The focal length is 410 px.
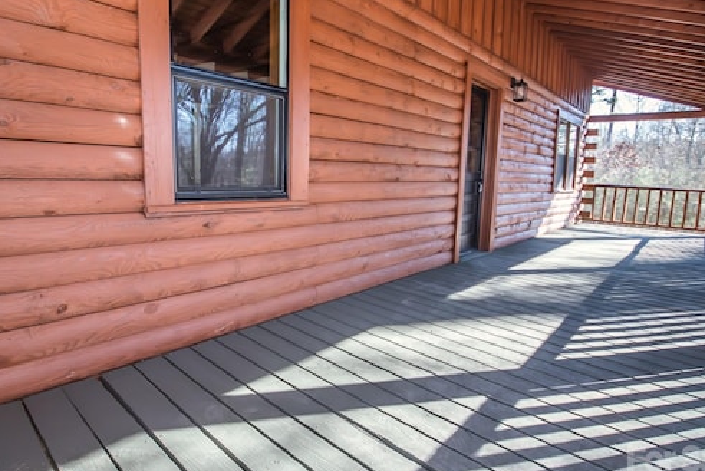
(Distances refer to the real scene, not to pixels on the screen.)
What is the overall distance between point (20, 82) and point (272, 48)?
4.57ft

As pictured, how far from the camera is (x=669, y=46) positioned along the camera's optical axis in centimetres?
571

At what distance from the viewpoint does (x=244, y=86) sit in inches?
89.4

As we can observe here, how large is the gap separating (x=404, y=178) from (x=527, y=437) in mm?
2486

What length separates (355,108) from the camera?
10.1 feet

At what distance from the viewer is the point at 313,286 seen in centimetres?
296

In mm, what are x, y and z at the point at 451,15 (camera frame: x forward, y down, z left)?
(4023, -2155, -950)

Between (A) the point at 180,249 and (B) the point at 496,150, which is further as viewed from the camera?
(B) the point at 496,150

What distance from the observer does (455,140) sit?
4470 millimetres

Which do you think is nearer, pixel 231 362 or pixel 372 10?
pixel 231 362

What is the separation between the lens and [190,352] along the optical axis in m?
2.10

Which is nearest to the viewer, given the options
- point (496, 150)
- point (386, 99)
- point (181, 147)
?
point (181, 147)

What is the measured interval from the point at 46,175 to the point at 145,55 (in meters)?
0.70

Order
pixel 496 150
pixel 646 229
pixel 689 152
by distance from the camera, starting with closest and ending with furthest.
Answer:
1. pixel 496 150
2. pixel 646 229
3. pixel 689 152

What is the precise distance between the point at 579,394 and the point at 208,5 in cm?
274

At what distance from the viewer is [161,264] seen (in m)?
2.00

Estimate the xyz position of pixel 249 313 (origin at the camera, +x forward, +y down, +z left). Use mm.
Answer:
(2496, 482, 648)

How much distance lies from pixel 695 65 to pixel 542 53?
2.05 m

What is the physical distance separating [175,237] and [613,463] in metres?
2.04

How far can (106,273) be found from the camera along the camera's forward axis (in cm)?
179

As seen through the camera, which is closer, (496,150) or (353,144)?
(353,144)

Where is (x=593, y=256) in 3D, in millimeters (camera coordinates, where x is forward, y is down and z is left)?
(5599, 258, -3084)

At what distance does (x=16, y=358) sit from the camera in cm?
156
